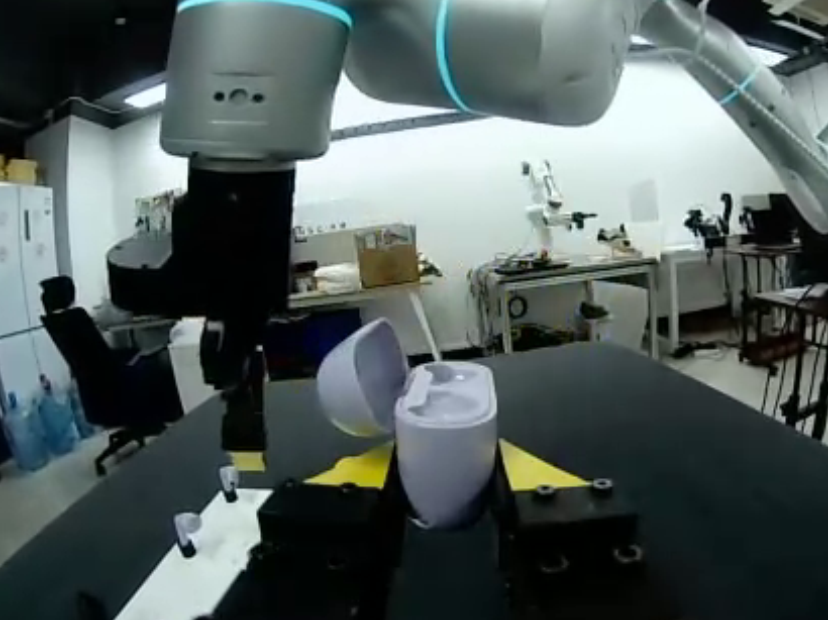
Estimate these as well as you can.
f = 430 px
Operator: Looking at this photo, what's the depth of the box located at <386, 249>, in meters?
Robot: ~2.46 m
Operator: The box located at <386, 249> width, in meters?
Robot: ~0.34 m
